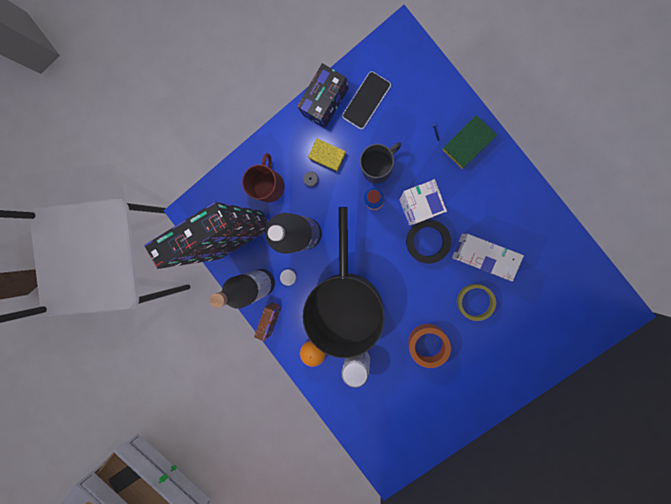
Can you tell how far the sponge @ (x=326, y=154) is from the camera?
The depth is 1026 mm.
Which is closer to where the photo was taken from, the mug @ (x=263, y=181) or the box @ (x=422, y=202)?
The box, I think.
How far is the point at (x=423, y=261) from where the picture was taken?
Approximately 1013 mm.
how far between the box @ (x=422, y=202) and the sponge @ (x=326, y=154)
Around 326 mm.
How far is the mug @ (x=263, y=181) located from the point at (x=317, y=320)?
406 mm or so.
